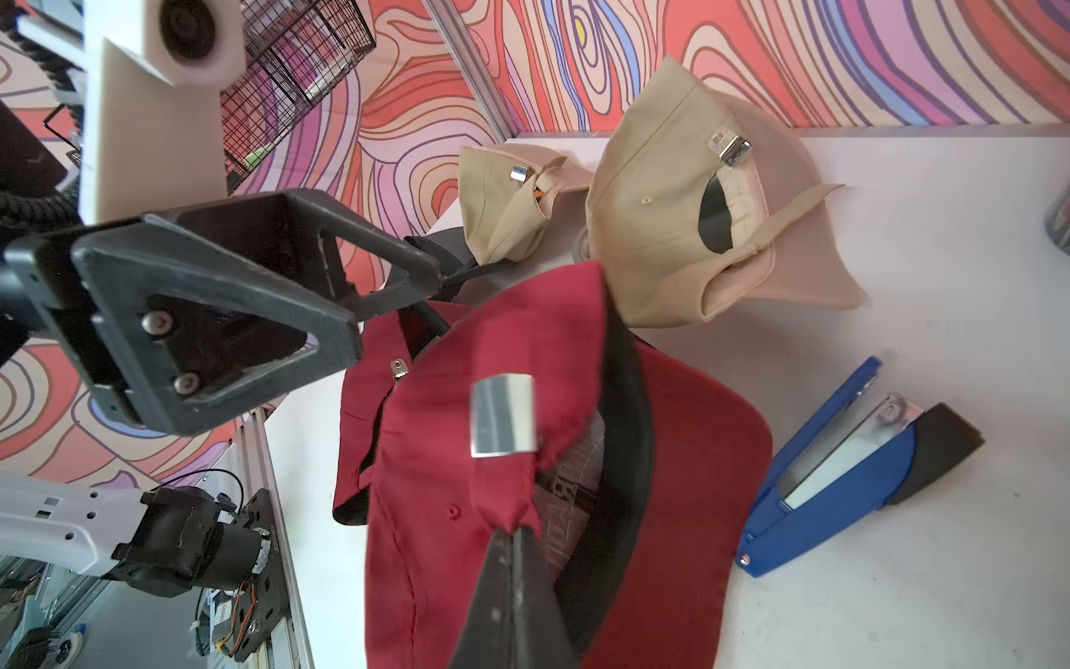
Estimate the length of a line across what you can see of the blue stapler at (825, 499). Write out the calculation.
Physical size ≈ 14.2 cm
Edge pixels: (751, 574), (919, 406)
Size in pixels = √((919 − 751)² + (574 − 406)²) = 238 px
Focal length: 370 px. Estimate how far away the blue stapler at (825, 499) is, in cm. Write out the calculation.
Depth = focal length × physical size ÷ size in pixels = 370 × 14.2 ÷ 238 = 22.1 cm
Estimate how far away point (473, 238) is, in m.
0.553
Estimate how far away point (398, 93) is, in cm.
68.0
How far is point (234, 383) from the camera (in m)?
0.139
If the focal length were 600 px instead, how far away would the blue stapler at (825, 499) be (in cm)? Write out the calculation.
Depth = focal length × physical size ÷ size in pixels = 600 × 14.2 ÷ 238 = 35.8 cm
